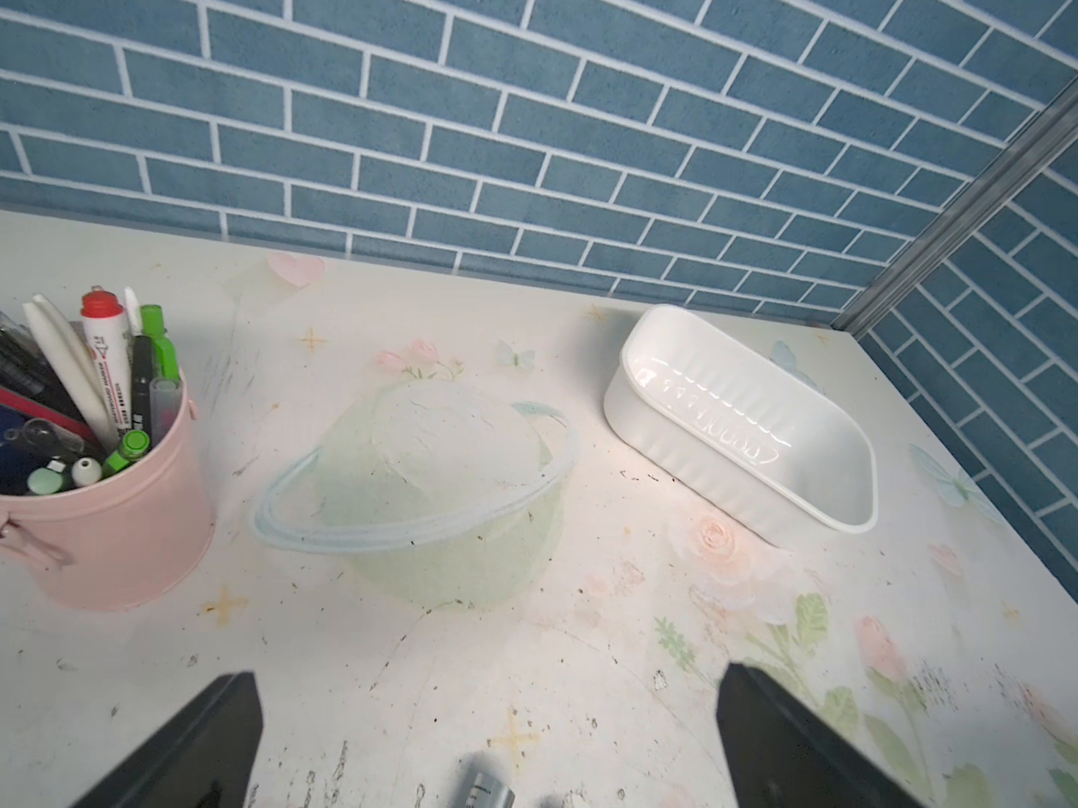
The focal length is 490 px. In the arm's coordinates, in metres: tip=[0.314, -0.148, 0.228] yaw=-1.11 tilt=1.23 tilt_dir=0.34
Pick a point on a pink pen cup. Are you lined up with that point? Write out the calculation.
Pink pen cup: pixel (108, 542)
Spot straight below the gripper: (351, 804)
Error right in the picture ≈ -0.134 m
Error up in the picture ≈ 0.082 m
Picture right, in the arm's axes = (cos(yaw), sin(yaw)) = (cos(-1.11), sin(-1.11)) = (0.445, -0.896)
Picture up, in the arm's axes = (-sin(yaw), cos(yaw)) = (0.896, 0.445)
Move = error right * picture right + error up * picture up = -0.134 * (0.445, -0.896) + 0.082 * (0.896, 0.445) = (0.014, 0.157) m
New position = tip + move = (0.314, -0.148) + (0.014, 0.157) = (0.328, 0.009) m
Distance to move = sqrt(0.014^2 + 0.157^2) = 0.158 m
Lined up (within 0.02 m)? 0.158 >= 0.02, so no
